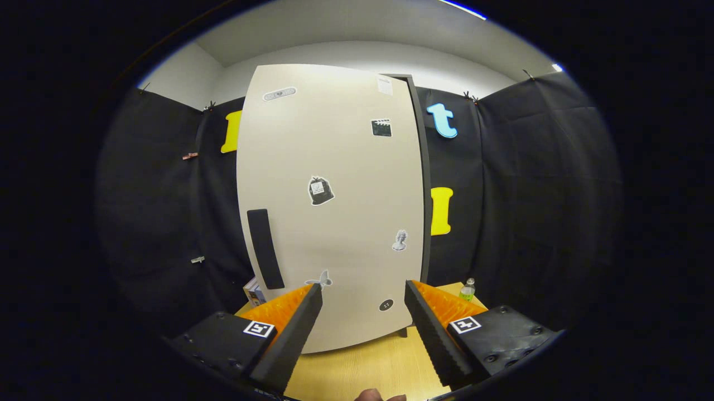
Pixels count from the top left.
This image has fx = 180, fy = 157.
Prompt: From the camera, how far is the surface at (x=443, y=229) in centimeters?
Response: 89.2 centimetres

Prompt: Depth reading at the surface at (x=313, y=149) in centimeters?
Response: 25.5 centimetres

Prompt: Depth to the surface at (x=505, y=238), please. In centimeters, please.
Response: 74.0 centimetres

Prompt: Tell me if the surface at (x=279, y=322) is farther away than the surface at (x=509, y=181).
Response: No

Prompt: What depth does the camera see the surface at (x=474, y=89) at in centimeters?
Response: 83.1 centimetres

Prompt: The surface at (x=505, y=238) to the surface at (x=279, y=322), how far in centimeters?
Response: 105.2 centimetres

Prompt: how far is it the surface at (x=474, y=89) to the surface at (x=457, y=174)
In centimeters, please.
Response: 81.2 centimetres

